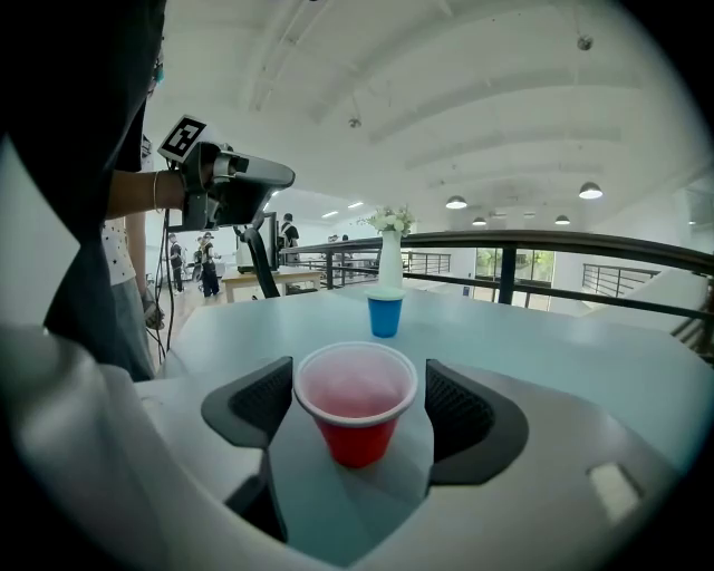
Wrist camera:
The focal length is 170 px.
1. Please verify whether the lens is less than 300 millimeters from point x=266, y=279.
no
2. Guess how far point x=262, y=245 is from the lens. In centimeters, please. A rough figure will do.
about 57 centimeters
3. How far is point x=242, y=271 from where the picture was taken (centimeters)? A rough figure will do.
about 130 centimeters
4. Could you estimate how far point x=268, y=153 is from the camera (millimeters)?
about 2434 millimeters
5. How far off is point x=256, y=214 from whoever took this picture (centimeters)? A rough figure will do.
about 23 centimeters
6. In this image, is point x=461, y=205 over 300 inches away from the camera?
no
